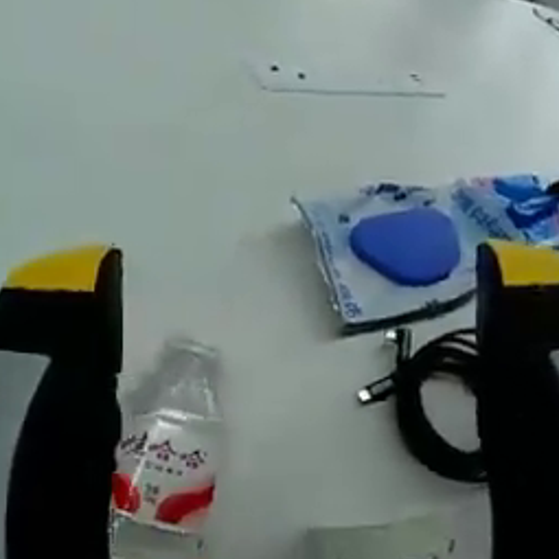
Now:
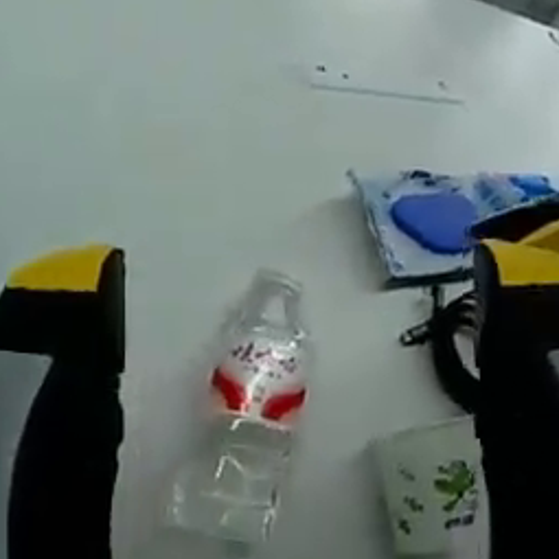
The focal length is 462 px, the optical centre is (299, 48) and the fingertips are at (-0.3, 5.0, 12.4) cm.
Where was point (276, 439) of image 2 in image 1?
[178, 540]
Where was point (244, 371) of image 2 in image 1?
[135, 466]
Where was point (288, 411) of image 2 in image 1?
[190, 512]
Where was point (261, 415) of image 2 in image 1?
[156, 518]
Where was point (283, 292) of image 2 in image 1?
[195, 362]
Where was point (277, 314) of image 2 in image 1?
[187, 389]
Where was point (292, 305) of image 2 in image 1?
[210, 373]
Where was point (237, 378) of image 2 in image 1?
[128, 473]
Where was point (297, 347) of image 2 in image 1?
[204, 435]
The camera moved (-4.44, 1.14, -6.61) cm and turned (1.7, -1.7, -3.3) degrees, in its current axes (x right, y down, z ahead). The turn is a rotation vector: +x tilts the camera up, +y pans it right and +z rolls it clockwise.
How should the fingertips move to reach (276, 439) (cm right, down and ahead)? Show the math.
Same point in image 1: (178, 540)
Lens distortion: too large to triangulate
Depth by eye ≈ 15.6 cm
Right of the camera ≈ -1.1 cm
Down from the camera ≈ 18.0 cm
Offset = (right, down, depth) - fingertips = (-1.1, 18.0, 15.6) - (-0.3, 5.0, 12.4) = (-0.8, 13.0, 3.2) cm
Between the fingers? no
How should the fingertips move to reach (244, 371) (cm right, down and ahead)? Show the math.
Same point in image 1: (135, 466)
Lens distortion: too large to triangulate
Depth by eye ≈ 18.1 cm
Right of the camera ≈ -2.7 cm
Down from the camera ≈ 15.5 cm
Offset = (right, down, depth) - fingertips = (-2.7, 15.5, 18.1) - (-0.3, 5.0, 12.4) = (-2.4, 10.5, 5.7) cm
Between the fingers? no
